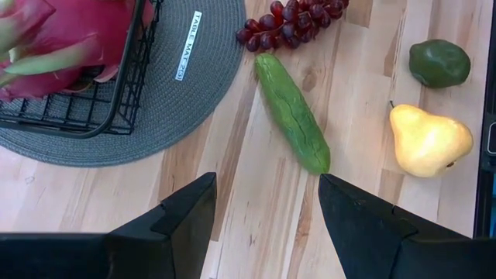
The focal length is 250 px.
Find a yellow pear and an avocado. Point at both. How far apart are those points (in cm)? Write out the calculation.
Yellow pear: pixel (432, 138), depth ≈ 26.3 cm
Avocado: pixel (439, 60), depth ≈ 30.1 cm
Offset in the image plane ≈ 10.1 cm
Depth offset = 30.1 - 26.3 = 3.8 cm
Straight-line distance = √(offset in the image plane² + depth offset²) = √(10.1² + 3.8²) = 10.8 cm
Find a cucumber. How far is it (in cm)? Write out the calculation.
Pixel: (293, 117)
Edge pixels: (276, 122), (308, 105)
Apparent span = √((308 - 276)² + (122 - 105)²) = 36 px
Real span ≈ 4.1 cm
Distance from the camera = focal length × real span / apparent span = 250 × 4.1 / 36 = 28.5 cm
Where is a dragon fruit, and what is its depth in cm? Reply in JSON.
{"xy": [64, 35], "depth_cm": 18.2}
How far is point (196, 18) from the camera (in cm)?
32.3
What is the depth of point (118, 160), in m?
0.290
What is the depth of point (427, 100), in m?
0.337
